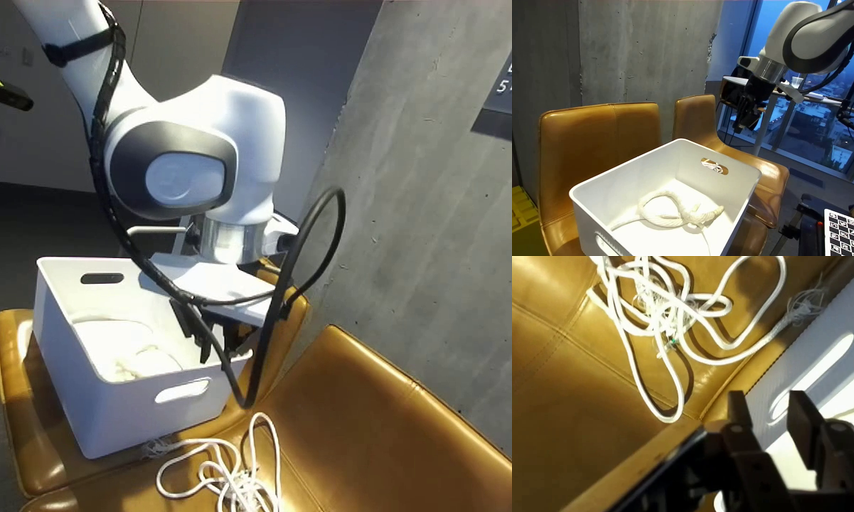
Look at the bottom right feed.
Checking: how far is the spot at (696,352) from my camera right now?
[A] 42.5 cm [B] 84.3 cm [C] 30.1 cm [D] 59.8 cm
[A]
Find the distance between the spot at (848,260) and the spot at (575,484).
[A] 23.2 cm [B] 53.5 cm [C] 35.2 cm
[C]
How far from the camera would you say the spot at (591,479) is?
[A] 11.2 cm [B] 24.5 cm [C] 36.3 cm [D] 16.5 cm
[C]
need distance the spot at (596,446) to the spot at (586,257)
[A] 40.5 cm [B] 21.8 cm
[B]
